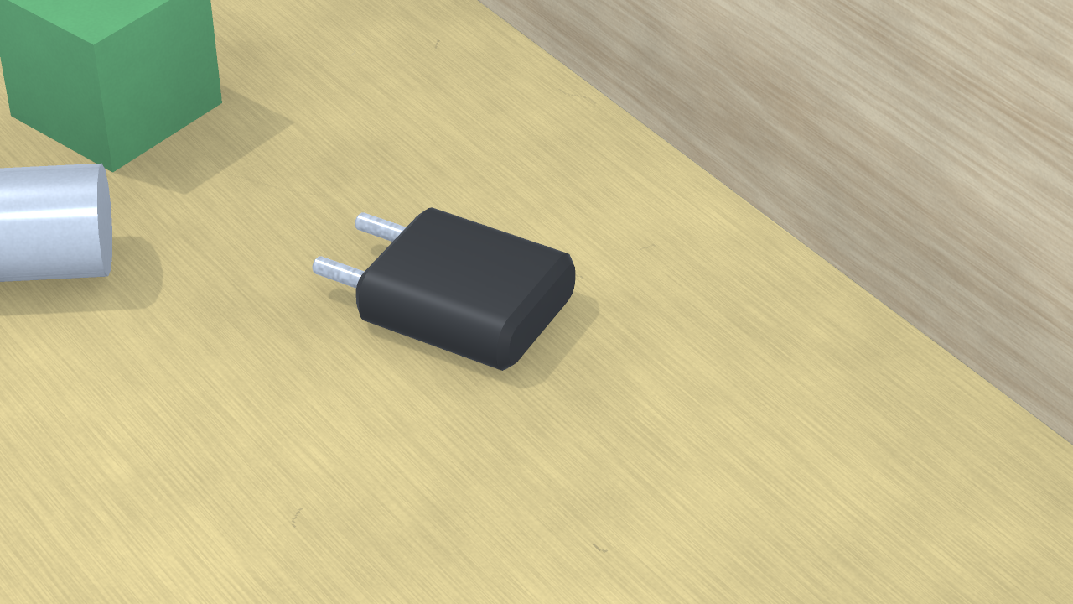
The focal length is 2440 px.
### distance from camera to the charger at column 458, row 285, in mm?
560 mm

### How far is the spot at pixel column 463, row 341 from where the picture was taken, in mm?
555 mm

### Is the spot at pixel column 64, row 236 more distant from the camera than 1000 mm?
no

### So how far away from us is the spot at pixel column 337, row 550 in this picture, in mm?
516 mm

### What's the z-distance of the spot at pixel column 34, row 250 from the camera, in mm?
570 mm

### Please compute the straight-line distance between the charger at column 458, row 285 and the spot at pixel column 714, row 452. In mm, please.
71 mm

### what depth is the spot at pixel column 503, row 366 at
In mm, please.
555 mm

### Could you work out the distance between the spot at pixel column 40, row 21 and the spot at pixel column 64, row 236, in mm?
66 mm

